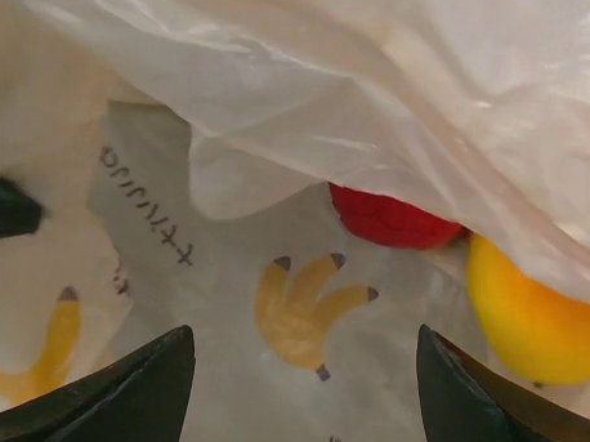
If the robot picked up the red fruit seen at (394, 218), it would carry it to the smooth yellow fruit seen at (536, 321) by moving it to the right in the frame.
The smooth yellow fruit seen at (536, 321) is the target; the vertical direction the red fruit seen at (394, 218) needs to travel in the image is down.
